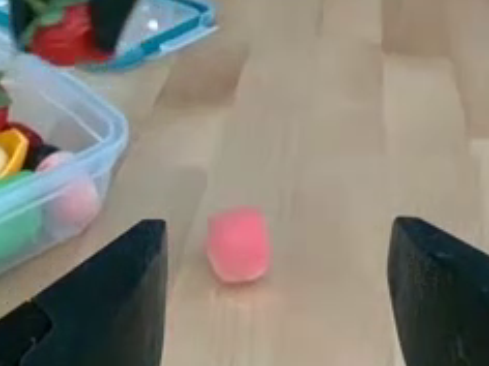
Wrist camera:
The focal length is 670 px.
In the real world, how wide is the pink ball at [237, 226]?

0.025 meters

what depth is the pink ball at [237, 226] at

0.284 meters

